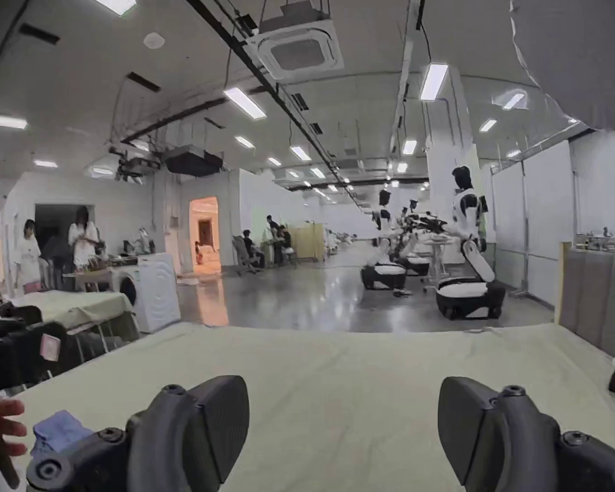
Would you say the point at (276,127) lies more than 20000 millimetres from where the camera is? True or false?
false
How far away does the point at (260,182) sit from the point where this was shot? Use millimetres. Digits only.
7991
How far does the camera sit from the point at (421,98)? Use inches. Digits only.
154.3
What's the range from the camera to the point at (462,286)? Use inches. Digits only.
85.7
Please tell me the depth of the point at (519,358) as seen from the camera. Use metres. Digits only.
0.589
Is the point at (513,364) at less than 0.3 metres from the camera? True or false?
false
